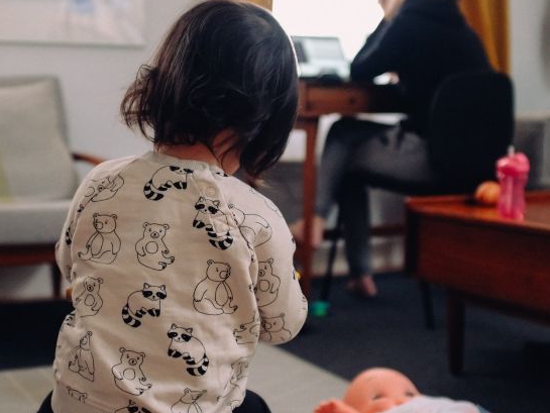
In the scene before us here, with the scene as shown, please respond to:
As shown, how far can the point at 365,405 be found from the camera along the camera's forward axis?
5.83 feet

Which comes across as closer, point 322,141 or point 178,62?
point 178,62

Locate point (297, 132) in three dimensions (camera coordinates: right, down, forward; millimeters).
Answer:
(89, -298, 3627)

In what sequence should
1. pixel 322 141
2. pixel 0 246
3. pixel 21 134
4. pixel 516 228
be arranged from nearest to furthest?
pixel 516 228
pixel 0 246
pixel 21 134
pixel 322 141

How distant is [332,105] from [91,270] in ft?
6.99

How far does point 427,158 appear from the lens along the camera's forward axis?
3.01 m

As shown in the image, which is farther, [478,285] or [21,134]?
[21,134]

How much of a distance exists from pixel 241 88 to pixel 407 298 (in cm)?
255

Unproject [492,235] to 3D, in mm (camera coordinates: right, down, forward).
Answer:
(518, 70, 2164)

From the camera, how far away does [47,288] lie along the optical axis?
3311 mm

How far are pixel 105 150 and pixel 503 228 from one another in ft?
5.77

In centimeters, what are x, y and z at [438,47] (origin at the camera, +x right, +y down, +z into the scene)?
(54, -53, 302)

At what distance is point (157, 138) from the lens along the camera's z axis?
1.00 m

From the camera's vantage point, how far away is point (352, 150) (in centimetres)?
313

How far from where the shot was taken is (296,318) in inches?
40.9

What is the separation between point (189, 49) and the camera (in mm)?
972

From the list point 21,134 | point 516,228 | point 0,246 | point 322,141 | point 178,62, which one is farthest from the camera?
point 322,141

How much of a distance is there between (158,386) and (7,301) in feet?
8.08

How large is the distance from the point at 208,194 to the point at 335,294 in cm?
252

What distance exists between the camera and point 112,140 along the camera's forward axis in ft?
11.2

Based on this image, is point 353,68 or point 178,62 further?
point 353,68

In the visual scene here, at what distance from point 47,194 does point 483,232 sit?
146 cm

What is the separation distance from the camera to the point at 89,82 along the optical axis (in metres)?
3.35
